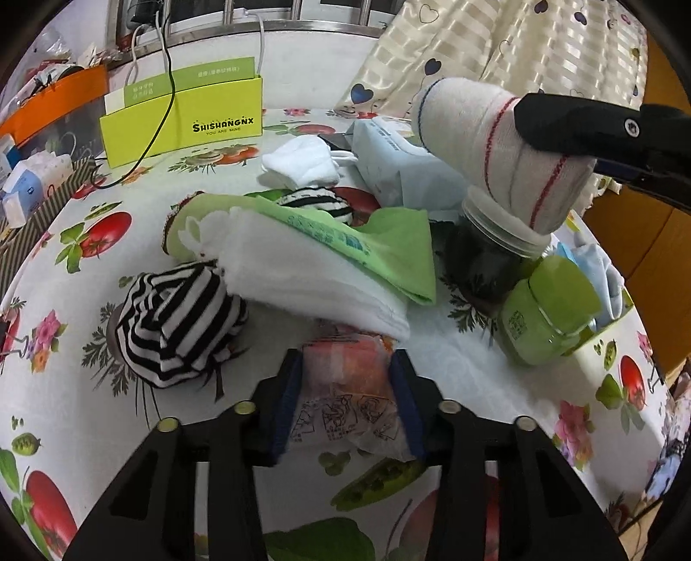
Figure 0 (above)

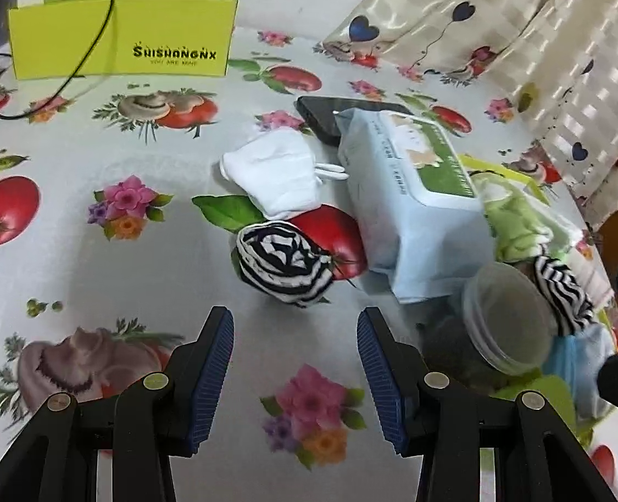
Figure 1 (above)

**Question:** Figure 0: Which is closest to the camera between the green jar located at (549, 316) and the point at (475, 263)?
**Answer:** green jar located at (549, 316)

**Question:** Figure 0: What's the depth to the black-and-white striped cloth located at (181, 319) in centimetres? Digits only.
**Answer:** 9.5

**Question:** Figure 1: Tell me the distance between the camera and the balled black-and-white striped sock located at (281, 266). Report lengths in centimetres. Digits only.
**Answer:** 17.8

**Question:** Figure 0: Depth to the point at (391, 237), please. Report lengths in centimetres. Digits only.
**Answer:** 15.5

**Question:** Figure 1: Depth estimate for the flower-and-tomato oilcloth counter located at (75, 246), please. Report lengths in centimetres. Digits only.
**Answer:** 17.7

